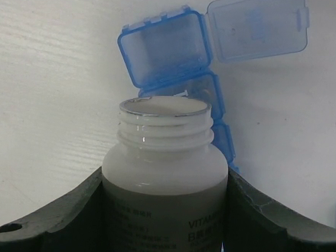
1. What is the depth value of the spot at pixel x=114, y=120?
0.174 m.
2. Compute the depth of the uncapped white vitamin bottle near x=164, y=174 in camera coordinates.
0.097 m.
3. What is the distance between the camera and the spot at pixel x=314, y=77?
0.168 m.
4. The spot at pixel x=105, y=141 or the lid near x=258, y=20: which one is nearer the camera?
The lid near x=258, y=20.
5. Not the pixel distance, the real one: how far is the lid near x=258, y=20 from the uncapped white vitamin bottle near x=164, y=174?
0.074 m.
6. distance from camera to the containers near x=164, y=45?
0.136 m.
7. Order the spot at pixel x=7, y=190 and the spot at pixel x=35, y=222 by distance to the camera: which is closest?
The spot at pixel x=35, y=222.
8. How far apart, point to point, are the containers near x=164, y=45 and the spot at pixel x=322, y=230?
0.098 m.
